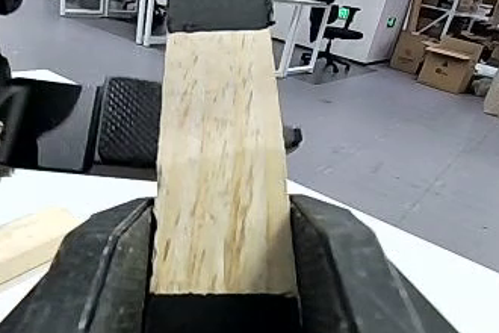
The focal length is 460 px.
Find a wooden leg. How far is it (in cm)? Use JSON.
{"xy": [223, 152], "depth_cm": 9.9}
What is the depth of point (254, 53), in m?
0.111
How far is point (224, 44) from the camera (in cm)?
11.2
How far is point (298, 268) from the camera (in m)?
0.084
